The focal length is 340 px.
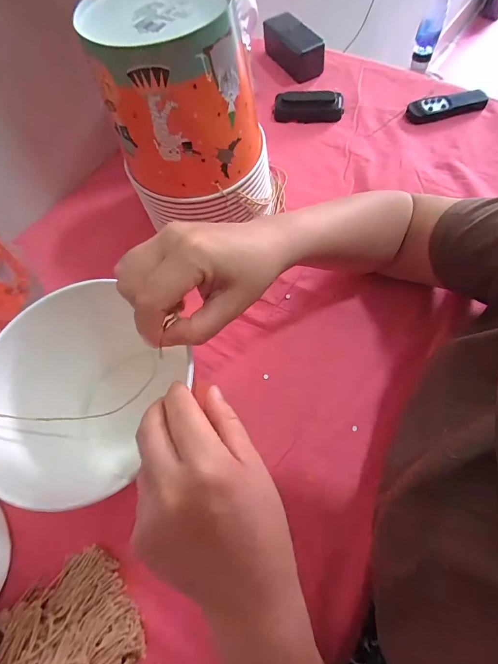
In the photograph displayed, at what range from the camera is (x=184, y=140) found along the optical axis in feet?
0.970

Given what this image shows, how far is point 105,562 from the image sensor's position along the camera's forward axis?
313 mm

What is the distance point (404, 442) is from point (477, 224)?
196 millimetres

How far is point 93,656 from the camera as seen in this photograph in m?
0.276

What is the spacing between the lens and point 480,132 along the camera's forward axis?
0.479 m

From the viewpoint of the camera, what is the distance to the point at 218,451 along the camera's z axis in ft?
0.598

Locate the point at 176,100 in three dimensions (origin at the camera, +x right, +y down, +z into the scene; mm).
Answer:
(-59, -189, 269)

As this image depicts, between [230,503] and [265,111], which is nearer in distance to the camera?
[230,503]

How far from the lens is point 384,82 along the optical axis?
0.531 m

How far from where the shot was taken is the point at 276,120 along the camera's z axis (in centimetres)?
52.6

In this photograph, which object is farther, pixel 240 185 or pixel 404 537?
pixel 240 185

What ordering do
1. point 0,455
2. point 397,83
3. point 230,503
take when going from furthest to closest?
1. point 397,83
2. point 0,455
3. point 230,503

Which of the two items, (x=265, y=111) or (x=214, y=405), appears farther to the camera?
(x=265, y=111)

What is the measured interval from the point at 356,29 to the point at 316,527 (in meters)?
1.432

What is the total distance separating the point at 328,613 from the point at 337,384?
7.29 inches

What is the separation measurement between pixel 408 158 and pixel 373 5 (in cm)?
91.9

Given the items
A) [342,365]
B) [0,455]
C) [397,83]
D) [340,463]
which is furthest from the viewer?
[397,83]

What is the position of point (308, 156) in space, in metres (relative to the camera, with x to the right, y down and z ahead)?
(0.089, -0.261, 0.488)

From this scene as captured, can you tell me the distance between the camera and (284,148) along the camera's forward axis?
0.501m

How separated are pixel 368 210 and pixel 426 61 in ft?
3.871

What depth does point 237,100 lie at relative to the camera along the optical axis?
0.297 m

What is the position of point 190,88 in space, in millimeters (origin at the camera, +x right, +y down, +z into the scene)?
(-47, -196, 265)

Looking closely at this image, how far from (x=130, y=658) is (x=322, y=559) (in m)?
0.170
